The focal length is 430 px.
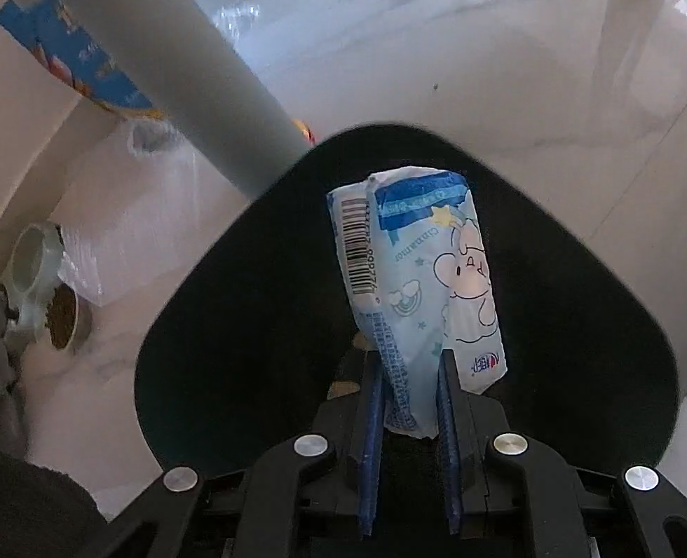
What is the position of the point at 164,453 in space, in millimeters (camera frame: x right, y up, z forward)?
(-98, -93, 203)

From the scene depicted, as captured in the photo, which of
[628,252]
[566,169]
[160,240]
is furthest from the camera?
[160,240]

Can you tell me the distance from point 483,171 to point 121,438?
599mm

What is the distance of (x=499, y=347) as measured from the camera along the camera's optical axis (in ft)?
0.394

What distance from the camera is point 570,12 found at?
471 millimetres

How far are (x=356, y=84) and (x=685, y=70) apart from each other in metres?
0.474

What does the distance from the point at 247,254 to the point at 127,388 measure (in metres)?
0.448

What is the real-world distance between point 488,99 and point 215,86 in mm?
388

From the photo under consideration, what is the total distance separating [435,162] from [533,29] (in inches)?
18.31

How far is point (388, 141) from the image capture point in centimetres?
20.0

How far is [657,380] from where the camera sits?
0.145 meters

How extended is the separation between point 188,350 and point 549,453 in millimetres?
201

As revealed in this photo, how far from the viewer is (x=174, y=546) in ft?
0.182

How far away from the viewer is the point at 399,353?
4.23 inches

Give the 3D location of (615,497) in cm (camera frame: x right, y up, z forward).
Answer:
(4.8, -4.2, 6.0)

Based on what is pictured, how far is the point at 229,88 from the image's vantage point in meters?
0.217

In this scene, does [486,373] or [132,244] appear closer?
[486,373]

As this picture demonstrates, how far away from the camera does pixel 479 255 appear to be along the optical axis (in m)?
0.124

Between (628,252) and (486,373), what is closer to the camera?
(486,373)

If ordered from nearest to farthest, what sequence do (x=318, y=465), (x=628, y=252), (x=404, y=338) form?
(x=318, y=465) → (x=404, y=338) → (x=628, y=252)

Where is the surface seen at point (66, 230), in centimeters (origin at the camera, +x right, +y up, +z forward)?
(-50.2, 7.6, 65.4)

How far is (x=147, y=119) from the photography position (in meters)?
0.552

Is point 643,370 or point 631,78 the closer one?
point 643,370
